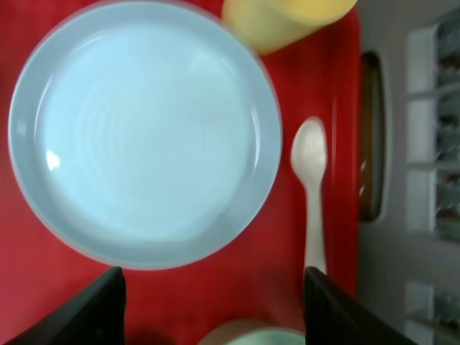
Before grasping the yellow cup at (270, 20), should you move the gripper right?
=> yes
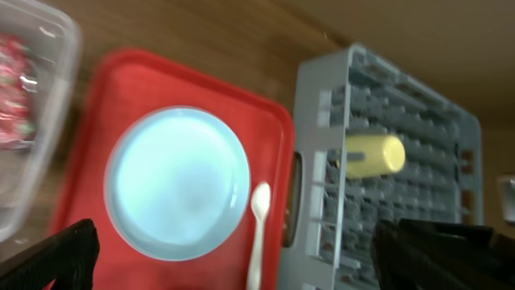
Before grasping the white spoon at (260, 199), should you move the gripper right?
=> yes
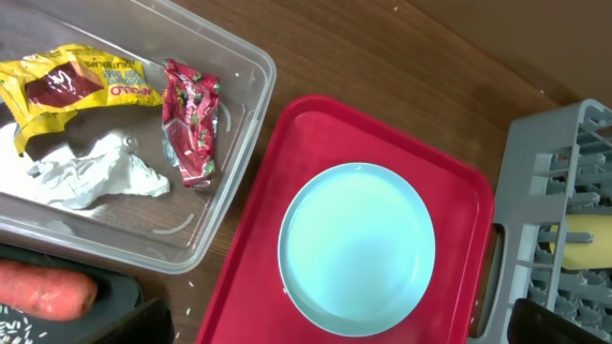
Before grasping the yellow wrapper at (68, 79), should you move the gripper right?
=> no
